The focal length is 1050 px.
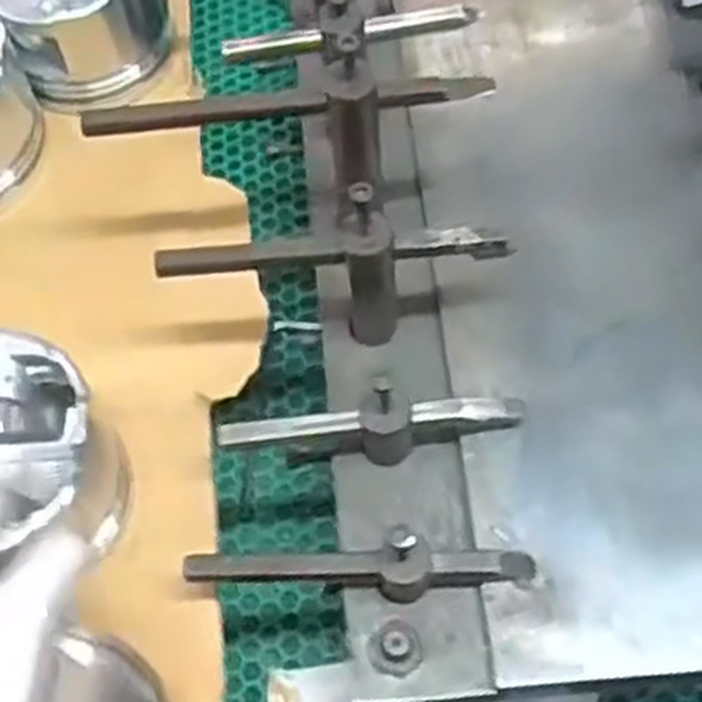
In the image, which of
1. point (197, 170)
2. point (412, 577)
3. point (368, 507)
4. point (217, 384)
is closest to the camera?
point (412, 577)

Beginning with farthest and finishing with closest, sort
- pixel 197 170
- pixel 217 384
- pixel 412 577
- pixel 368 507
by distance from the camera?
pixel 197 170
pixel 217 384
pixel 368 507
pixel 412 577

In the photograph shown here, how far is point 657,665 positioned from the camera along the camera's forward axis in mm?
432

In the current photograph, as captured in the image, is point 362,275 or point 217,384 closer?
point 362,275

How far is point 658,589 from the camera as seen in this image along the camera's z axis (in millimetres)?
445

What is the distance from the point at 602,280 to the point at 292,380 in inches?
8.00

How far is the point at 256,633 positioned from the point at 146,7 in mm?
348

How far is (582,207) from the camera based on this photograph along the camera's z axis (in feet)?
1.738

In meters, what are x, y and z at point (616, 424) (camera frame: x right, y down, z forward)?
(0.118, 0.033, 0.480)

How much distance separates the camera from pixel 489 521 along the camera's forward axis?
1.495ft

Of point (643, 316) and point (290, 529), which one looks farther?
point (290, 529)

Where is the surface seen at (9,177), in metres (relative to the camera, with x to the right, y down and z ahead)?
(-0.191, -0.097, 0.578)

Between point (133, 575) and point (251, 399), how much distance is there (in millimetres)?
171

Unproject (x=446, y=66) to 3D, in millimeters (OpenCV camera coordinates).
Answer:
(53, -158, 580)

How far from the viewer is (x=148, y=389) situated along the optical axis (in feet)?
1.700

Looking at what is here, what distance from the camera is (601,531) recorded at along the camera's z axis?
0.455m

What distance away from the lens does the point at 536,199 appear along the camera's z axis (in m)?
0.531

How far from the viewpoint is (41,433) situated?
46.6cm

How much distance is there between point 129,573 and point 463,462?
0.159 m

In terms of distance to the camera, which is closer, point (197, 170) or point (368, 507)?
point (368, 507)

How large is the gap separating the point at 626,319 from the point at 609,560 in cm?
11.9

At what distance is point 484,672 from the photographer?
43.0cm

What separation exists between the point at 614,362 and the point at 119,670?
0.846 ft
